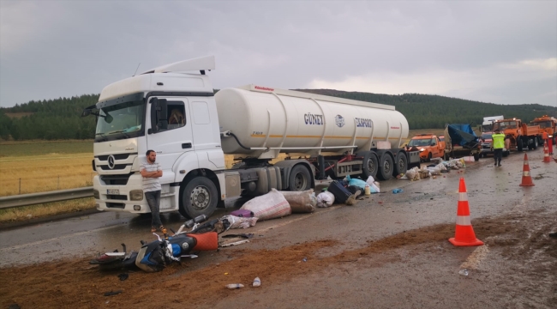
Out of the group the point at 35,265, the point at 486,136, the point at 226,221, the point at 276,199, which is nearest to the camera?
the point at 35,265

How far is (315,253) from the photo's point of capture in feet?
18.6

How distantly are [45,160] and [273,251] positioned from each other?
132 feet

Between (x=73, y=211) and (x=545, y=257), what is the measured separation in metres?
11.1

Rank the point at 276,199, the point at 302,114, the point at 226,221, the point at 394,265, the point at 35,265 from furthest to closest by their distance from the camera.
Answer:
1. the point at 302,114
2. the point at 276,199
3. the point at 226,221
4. the point at 35,265
5. the point at 394,265

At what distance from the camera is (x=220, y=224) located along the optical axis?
740 cm

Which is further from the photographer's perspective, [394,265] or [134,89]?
[134,89]

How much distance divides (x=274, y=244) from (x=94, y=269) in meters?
2.56

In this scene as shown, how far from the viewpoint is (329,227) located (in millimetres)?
7535

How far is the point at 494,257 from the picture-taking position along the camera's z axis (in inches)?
201

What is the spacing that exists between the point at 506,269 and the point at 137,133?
22.4 ft

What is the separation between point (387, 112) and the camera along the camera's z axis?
18750 millimetres

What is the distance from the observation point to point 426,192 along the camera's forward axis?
11.7m

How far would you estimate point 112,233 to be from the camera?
838 centimetres

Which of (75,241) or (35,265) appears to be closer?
(35,265)

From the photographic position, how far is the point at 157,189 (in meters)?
8.24

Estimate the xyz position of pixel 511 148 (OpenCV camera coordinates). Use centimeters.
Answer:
(1670, -40, 2988)

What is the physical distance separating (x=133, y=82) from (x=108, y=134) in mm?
1237

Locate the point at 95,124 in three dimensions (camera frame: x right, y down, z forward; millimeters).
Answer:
(-4276, -691, 9727)

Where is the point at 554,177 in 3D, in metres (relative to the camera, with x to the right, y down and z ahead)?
(8.96, 0.74, 13.50)

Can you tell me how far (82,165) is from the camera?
3294cm

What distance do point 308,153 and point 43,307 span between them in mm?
10529
